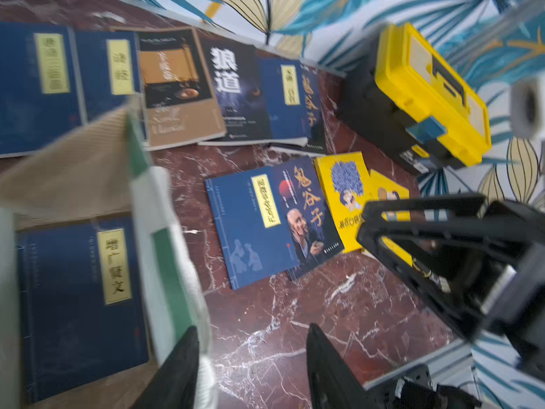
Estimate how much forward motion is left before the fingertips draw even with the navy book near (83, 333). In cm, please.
12.6
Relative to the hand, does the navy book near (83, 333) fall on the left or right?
left
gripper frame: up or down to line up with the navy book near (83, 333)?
down
